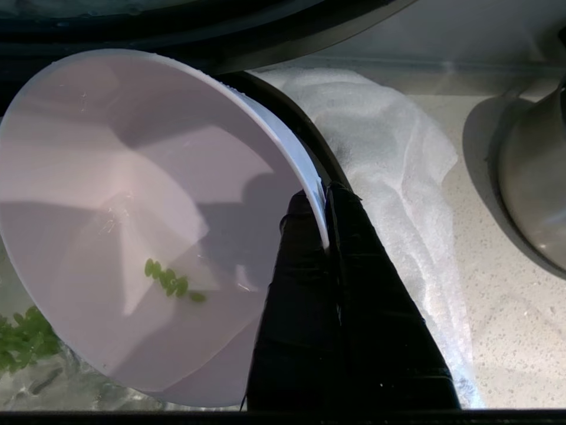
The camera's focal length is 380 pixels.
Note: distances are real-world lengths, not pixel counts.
distance from the spot at pixel (486, 265) to the spot at pixel (183, 159) is roughly 41 centimeters
The distance of the spot at pixel (254, 265) from the tipped bowl at (141, 218) is about 6 centimeters.
The spot at pixel (486, 265) sits 45 centimeters from the camera.
The z-distance from the camera to the tipped bowl at (141, 218) is 20 centimeters.
A straight line from the spot at pixel (463, 66) to the spot at pixel (184, 373) would be 54 centimeters long.
